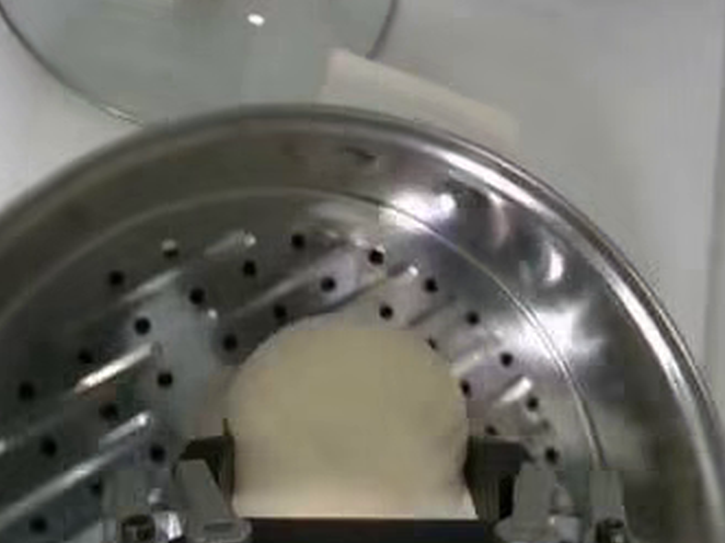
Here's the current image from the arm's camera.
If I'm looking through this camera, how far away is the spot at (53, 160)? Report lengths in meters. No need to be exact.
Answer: Approx. 0.43 m.
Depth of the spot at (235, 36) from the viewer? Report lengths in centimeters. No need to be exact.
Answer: Approx. 47 cm.
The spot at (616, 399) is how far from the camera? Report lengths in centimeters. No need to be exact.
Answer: Approx. 28 cm.
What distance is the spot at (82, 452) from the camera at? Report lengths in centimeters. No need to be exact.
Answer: Approx. 26 cm.
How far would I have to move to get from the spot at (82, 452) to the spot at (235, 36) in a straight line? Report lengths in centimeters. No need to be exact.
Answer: Approx. 30 cm.
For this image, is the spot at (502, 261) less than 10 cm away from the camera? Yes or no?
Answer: No.
